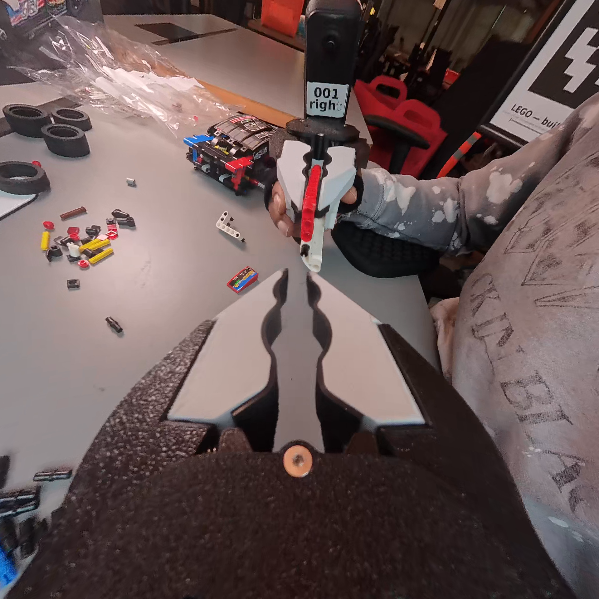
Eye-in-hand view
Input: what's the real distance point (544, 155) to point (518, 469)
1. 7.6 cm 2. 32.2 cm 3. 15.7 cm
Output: 2
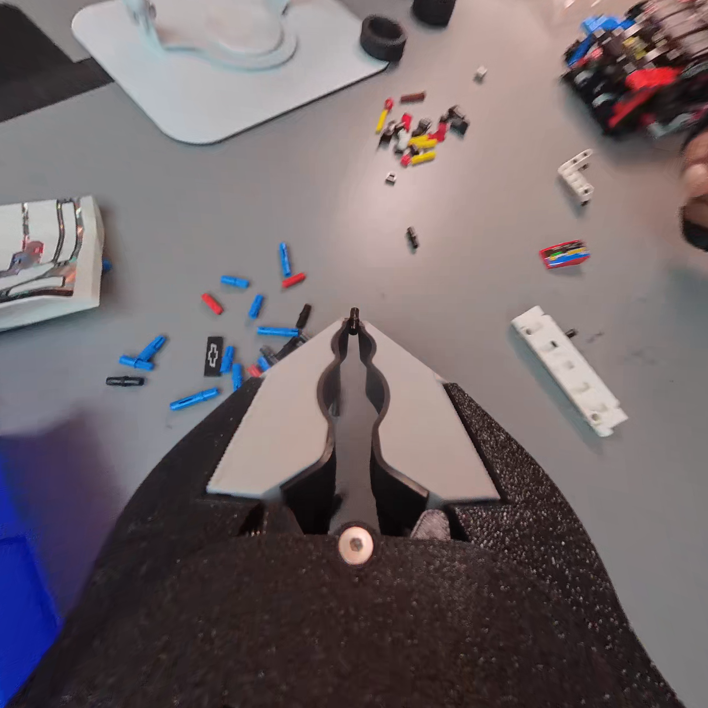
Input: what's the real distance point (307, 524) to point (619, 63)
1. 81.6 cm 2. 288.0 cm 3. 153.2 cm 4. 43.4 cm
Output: 4
